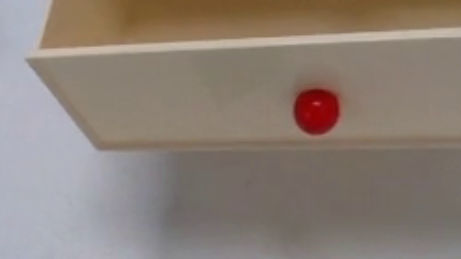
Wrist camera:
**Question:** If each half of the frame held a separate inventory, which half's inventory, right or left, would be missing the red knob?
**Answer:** left

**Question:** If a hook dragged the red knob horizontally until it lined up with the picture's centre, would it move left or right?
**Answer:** left

